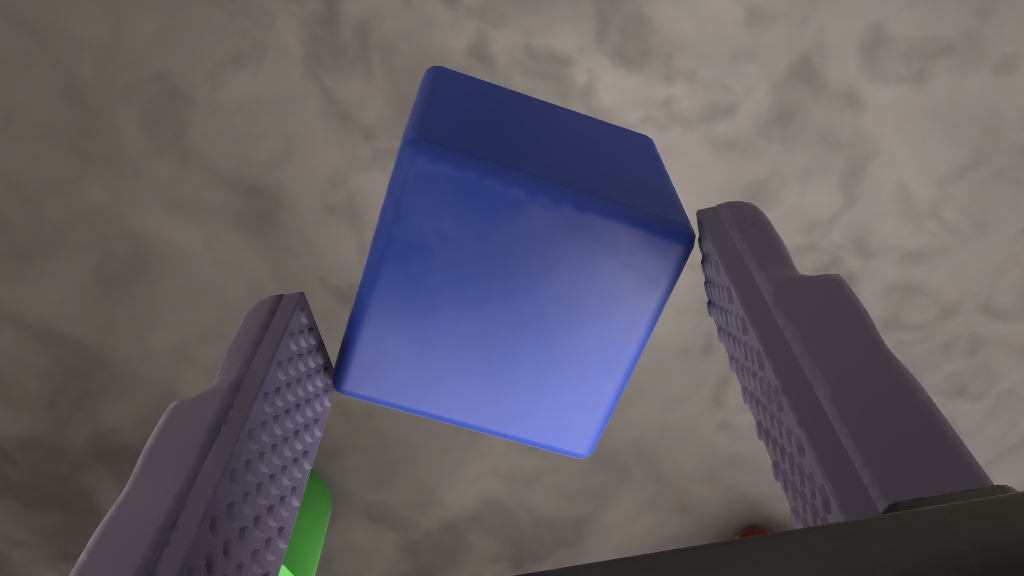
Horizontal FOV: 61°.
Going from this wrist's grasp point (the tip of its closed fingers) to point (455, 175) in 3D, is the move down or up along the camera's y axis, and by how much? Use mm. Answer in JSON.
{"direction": "up", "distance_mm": 19}

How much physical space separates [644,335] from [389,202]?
48 mm

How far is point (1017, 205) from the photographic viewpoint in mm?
346

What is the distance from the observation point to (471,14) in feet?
1.017

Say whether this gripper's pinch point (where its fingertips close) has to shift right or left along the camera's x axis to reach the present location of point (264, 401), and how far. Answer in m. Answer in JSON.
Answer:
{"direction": "left", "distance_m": 0.035}

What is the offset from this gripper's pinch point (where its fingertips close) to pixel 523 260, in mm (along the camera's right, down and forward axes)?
(3, -6, -14)

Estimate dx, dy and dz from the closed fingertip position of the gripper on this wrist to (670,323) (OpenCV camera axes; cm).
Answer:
(6.9, 1.3, 21.9)

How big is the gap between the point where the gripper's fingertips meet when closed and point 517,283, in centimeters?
1.2

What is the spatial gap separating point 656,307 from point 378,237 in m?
0.047

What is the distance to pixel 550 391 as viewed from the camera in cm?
15.1

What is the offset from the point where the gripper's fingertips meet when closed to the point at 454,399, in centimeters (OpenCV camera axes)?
(-0.9, 1.8, -0.1)

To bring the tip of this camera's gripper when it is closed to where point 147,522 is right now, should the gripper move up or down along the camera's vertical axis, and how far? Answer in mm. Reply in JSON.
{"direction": "down", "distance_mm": 26}

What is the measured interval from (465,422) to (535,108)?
62mm

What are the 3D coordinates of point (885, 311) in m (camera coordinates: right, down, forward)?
(0.160, 0.010, 0.369)

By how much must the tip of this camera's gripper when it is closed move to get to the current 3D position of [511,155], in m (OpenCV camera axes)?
(0.001, -0.023, -0.014)

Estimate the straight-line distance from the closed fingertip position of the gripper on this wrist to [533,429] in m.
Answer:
0.024

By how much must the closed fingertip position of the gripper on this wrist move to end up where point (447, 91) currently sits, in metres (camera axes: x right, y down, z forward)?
(-0.011, -0.038, 0.005)

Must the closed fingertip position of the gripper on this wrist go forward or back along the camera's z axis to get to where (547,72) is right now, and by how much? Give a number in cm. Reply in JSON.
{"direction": "forward", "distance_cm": 16.7}

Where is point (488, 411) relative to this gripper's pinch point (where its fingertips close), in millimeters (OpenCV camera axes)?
(-3, 20, 0)

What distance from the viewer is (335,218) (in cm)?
34.8
